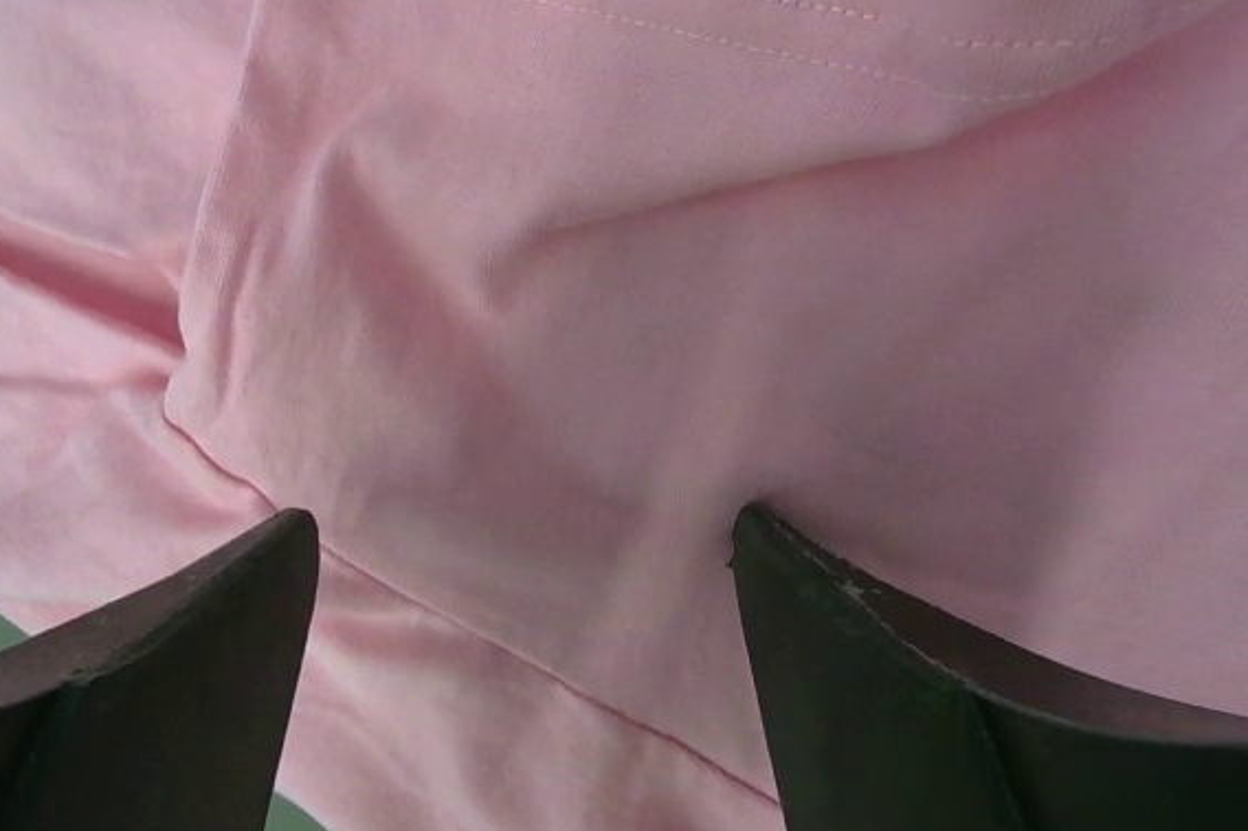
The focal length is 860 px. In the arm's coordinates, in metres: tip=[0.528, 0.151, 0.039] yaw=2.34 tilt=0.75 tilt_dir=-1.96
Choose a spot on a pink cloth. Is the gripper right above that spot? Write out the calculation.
Pink cloth: at (515, 225)
Going straight down, the gripper lands at: (541, 510)
Gap right in the image ≈ -0.004 m
Gap up in the image ≈ 0.051 m
Image right, in the arm's axes = (cos(yaw), sin(yaw)) = (cos(2.34), sin(2.34)) = (-0.696, 0.718)
Image up, in the arm's axes = (-sin(yaw), cos(yaw)) = (-0.718, -0.696)
Move = gap right * image right + gap up * image up = -0.004 * (-0.696, 0.718) + 0.051 * (-0.718, -0.696) = (-0.034, -0.038) m
Goal = tip + move = (0.528, 0.151) + (-0.034, -0.038) = (0.494, 0.113) m
Distance to move = sqrt((-0.034)^2 + (-0.038)^2) = 0.051 m
Lined up (within 0.02 m)? 0.051 >= 0.02, so no
